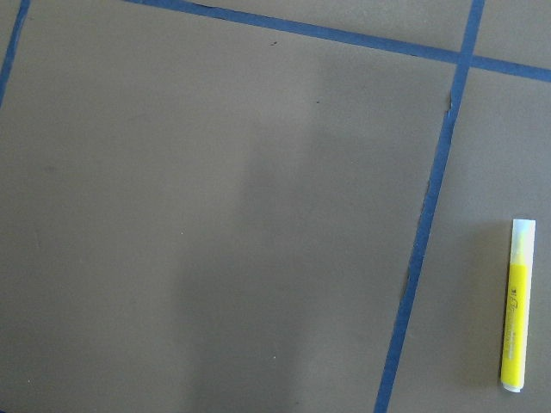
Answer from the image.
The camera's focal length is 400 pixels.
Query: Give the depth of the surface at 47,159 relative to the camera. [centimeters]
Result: 36.3 centimeters.
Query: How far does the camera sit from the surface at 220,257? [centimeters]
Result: 34.2 centimeters.
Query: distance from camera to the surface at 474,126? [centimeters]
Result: 32.6 centimeters.
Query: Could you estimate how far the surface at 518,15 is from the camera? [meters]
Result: 0.328 meters.
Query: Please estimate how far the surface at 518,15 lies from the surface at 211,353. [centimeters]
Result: 38.2 centimeters.
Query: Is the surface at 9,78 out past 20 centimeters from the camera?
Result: Yes.
